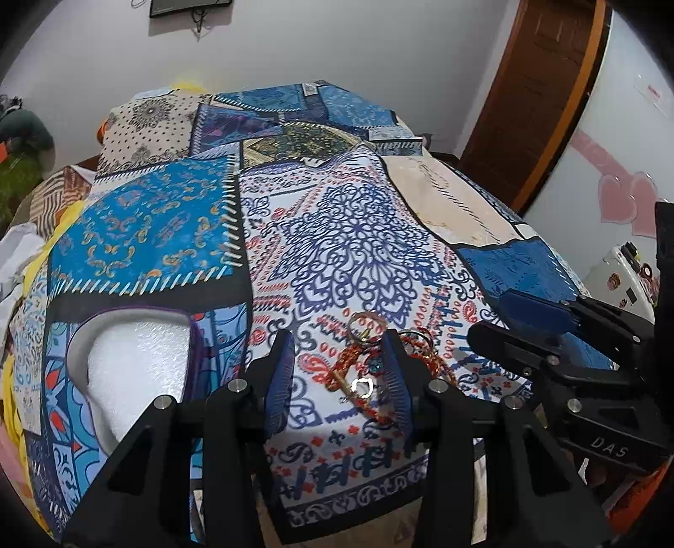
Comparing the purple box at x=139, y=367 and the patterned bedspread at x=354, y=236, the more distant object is the patterned bedspread.
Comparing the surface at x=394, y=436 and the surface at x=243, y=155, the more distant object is the surface at x=243, y=155.
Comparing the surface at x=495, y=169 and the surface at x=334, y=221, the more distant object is the surface at x=495, y=169.
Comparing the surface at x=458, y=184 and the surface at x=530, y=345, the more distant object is the surface at x=458, y=184.
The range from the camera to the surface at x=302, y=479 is 81 mm.
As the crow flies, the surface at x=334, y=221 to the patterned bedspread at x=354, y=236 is 20 mm.
